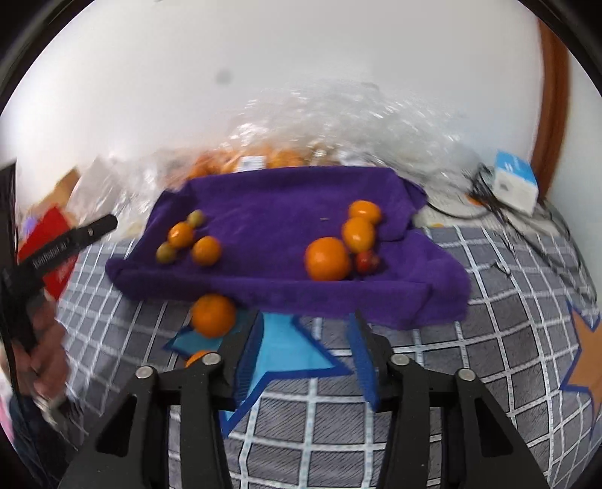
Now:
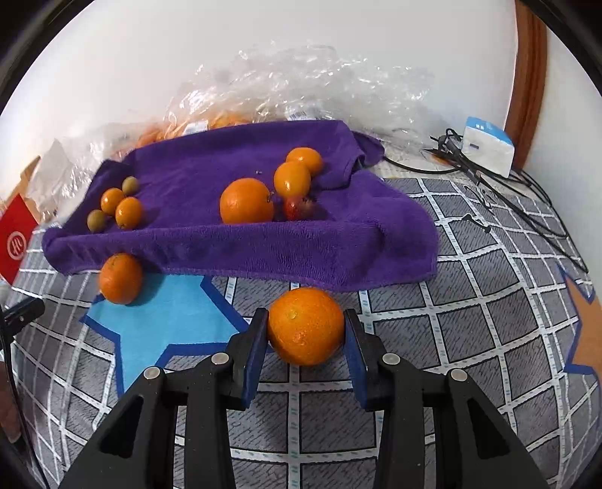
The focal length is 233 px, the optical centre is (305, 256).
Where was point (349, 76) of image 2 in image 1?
[393, 118]
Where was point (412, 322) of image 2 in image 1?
[448, 351]
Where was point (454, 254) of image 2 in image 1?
[481, 297]
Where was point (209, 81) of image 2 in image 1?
[261, 114]
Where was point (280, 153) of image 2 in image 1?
[340, 198]
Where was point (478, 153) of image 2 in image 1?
[506, 194]
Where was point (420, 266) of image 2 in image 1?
[456, 309]
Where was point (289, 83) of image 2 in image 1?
[339, 122]
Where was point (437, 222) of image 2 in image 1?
[469, 269]
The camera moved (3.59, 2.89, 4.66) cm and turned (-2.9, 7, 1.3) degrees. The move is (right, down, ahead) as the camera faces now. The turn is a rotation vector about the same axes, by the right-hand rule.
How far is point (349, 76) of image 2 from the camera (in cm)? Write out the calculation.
Same point in image 1: (393, 118)
Lens distortion: too large to triangulate
Depth by eye ≈ 26.8 cm
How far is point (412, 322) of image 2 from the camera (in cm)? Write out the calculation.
Same point in image 1: (448, 351)
Lens distortion: too large to triangulate
Depth by eye ≈ 12.4 cm
